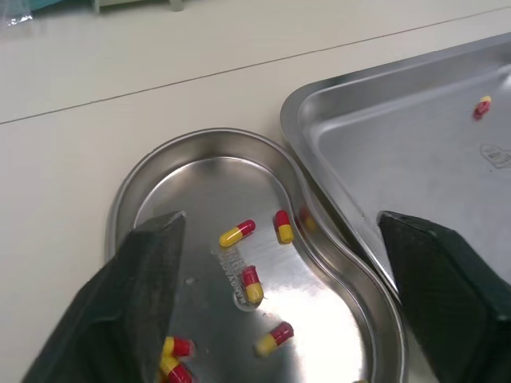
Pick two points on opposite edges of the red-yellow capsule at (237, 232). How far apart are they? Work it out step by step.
True size ≈ 2.4 cm
Endpoints: (220, 244), (253, 222)
Size in pixels = √((253 - 220)² + (244 - 222)²) = 40 px
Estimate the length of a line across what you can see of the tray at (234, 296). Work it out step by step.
True size ≈ 9.4 cm
Endpoints: (181, 335), (333, 226)
Size in pixels = √((333 - 181)² + (335 - 226)²) = 187 px
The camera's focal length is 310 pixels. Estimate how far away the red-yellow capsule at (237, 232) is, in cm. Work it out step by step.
Distance = focal length · true size / size in pixels = 310 · 2.4 / 40 = 18.6 cm
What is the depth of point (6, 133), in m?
0.22
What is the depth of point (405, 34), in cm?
33.3
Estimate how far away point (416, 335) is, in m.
0.08
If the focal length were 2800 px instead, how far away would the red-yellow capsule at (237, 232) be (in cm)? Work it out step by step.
Distance = focal length · true size / size in pixels = 2800 · 2.4 / 40 = 168.0 cm
